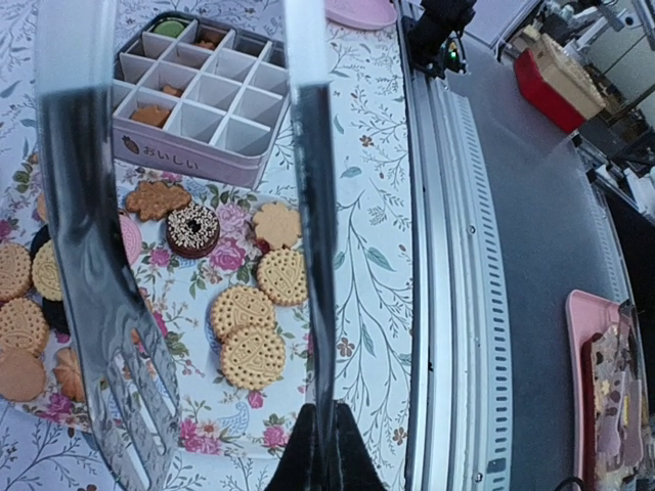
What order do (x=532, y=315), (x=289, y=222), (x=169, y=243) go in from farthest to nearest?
(x=532, y=315) > (x=289, y=222) > (x=169, y=243)

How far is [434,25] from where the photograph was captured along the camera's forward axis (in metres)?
0.503

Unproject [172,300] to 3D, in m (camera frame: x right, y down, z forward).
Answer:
(-0.115, 0.045, 0.245)

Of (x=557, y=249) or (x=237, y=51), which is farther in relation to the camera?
(x=557, y=249)

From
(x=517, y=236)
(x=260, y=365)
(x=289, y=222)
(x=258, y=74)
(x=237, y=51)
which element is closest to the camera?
(x=260, y=365)

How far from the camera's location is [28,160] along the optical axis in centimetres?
22.9

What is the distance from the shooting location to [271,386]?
0.245 metres

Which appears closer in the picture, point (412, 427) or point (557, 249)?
point (412, 427)

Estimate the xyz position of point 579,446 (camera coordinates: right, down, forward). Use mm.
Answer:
(320, 258, 304)

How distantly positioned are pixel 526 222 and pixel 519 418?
27.5 centimetres

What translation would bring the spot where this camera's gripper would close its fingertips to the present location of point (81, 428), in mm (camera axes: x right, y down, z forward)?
(-163, 74, 77)

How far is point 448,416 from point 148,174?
347mm

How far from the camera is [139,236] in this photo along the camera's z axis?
24.6 cm

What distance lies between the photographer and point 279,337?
24.5 centimetres

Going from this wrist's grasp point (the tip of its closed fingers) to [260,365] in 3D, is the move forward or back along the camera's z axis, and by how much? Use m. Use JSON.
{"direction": "forward", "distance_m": 0.141}

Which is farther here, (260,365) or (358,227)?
(358,227)

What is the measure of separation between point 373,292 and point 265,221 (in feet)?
0.379

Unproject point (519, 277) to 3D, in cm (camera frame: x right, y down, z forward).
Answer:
(24.6, 4.6, 39.3)

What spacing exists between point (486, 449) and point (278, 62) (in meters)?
0.461

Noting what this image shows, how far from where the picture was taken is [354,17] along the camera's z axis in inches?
19.31

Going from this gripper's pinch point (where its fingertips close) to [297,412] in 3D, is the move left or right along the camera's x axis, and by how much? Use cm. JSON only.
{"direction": "left", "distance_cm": 2.1}

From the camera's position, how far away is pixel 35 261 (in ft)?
0.643

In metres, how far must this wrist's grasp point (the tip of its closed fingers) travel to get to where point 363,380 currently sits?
0.195

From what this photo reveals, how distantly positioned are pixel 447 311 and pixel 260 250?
0.637 feet

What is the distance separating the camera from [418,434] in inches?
10.56

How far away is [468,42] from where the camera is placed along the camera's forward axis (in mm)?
683

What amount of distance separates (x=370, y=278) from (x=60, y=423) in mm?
283
